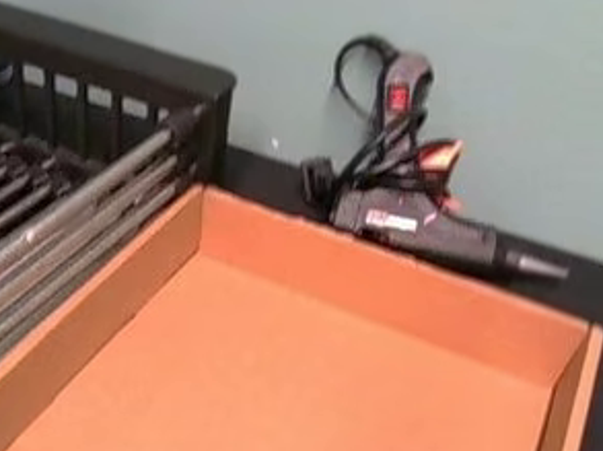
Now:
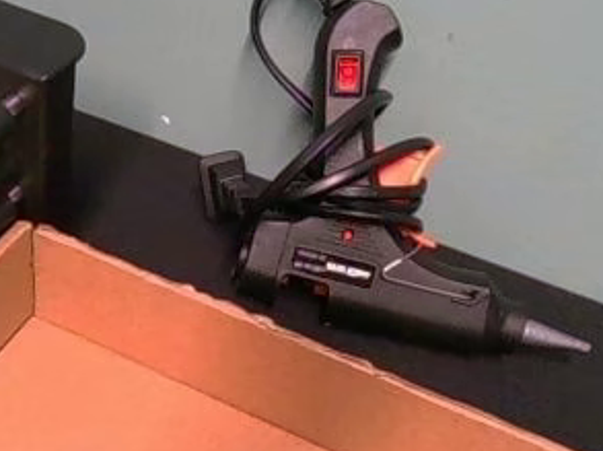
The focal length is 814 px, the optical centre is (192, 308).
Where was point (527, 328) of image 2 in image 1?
[522, 259]
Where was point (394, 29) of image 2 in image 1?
[427, 70]
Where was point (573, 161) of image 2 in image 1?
[552, 153]
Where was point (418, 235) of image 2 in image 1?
[448, 200]
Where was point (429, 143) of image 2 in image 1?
[453, 141]
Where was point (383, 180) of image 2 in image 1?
[423, 164]
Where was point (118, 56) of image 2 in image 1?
[244, 99]
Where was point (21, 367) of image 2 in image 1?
[193, 278]
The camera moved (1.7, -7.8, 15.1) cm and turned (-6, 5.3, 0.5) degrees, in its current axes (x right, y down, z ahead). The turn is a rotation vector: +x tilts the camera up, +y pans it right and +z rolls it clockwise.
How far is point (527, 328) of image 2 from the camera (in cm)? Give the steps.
In image 1: (522, 259)
Lens distortion: small
Without the rotation = (522, 259) rotated by (6, -5.3, -0.5) degrees = (440, 173)
Disparity in y = 173 - 328 = -155 px
Pixels from centre = 173 - 308 = -135 px
Depth = (focal length · move down - pixels from centre · move ahead) / disparity = (814 · (-7.8) - (-135) · 15.1) / (-155) = (-6349.2 - (-2038.5)) / (-155) = -4310.7 / (-155) = 27.8 cm
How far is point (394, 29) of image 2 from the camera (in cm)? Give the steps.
In image 1: (427, 70)
Lens distortion: small
Without the rotation = (427, 70) rotated by (6, -5.3, -0.5) degrees = (352, -21)
Disparity in y = -21 - 29 = -50 px
Pixels from centre = -21 - 308 = -329 px
Depth = (focal length · move down - pixels from centre · move ahead) / disparity = (814 · (-7.8) - (-329) · 15.1) / (-50) = (-6349.2 - (-4967.9)) / (-50) = -1381.3 / (-50) = 27.6 cm
